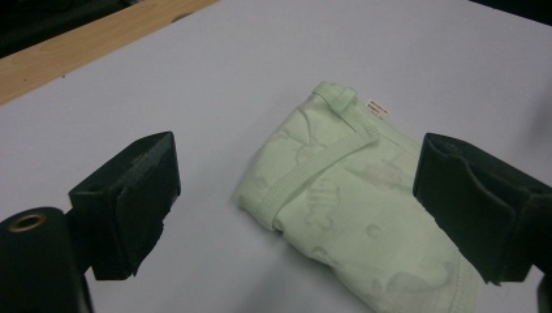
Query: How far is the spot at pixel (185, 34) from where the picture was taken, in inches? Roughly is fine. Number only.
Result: 11
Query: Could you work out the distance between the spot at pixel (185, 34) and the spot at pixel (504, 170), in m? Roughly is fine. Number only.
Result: 0.30
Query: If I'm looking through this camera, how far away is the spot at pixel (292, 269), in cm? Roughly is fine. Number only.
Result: 16
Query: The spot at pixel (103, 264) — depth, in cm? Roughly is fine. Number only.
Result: 7
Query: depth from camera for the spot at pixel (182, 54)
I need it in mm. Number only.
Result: 271
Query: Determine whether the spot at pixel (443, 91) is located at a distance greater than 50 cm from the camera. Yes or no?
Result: No
